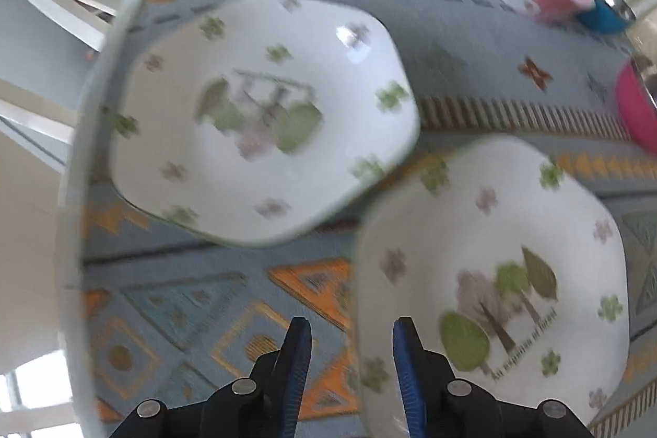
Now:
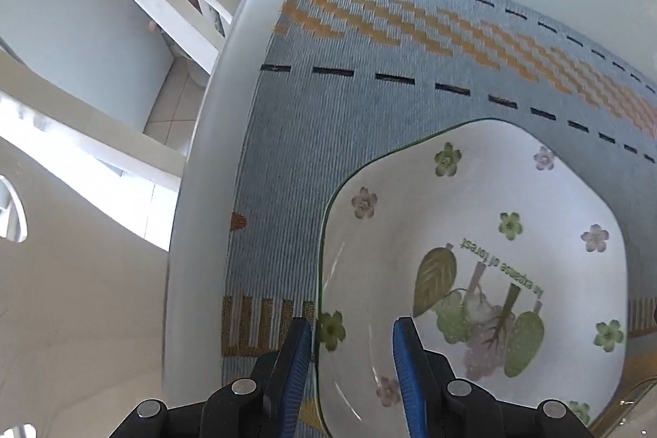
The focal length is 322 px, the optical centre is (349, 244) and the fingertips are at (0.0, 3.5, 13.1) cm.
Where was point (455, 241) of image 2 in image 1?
[226, 71]
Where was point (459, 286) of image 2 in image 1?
[230, 97]
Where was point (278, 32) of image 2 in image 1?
[139, 11]
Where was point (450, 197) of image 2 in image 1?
[223, 49]
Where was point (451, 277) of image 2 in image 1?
[224, 93]
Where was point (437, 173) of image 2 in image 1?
[209, 38]
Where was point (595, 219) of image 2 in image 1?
[351, 24]
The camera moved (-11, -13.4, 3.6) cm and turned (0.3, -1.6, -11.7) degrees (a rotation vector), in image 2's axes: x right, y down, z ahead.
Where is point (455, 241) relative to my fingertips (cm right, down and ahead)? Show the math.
In image 1: (226, 71)
Lens distortion: too large to triangulate
Estimated depth ≈ 16.3 cm
Right of the camera ≈ 5.6 cm
Down from the camera ≈ -0.2 cm
Offset = (right, down, depth) - fingertips = (5.6, -0.2, 16.3) - (0.0, 3.5, 13.1) = (5.6, -3.7, 3.2) cm
Between the fingers? no
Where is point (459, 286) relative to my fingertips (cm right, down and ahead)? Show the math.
In image 1: (230, 97)
Lens distortion: too large to triangulate
Estimated depth ≈ 15.9 cm
Right of the camera ≈ 5.7 cm
Down from the camera ≈ 2.2 cm
Offset = (right, down, depth) - fingertips = (5.7, 2.2, 15.9) - (0.0, 3.5, 13.1) = (5.7, -1.3, 2.8) cm
Between the fingers? no
